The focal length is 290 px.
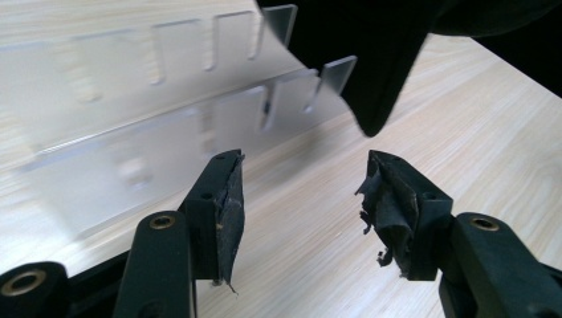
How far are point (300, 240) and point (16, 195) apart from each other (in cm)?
15.8

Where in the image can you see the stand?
[131,125]

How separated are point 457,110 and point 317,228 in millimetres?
234

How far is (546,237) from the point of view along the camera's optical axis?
0.746ft

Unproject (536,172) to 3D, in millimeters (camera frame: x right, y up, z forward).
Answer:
(250, -14, 278)

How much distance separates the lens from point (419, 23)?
0.469ft

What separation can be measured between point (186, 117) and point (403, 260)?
0.333 feet

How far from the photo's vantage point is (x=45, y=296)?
50mm

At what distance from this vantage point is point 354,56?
18.8 centimetres

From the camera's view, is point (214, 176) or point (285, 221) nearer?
point (214, 176)

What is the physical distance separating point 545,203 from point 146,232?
1.075 feet

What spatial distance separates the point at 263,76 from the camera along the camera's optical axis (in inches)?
9.85

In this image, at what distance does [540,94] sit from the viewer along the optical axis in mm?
390

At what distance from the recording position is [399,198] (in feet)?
0.28

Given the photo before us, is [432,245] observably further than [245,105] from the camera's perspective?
No

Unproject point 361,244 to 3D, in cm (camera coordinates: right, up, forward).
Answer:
(5.2, -5.5, 18.4)

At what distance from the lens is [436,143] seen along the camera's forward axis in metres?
0.27

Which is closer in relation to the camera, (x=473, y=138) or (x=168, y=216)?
(x=168, y=216)
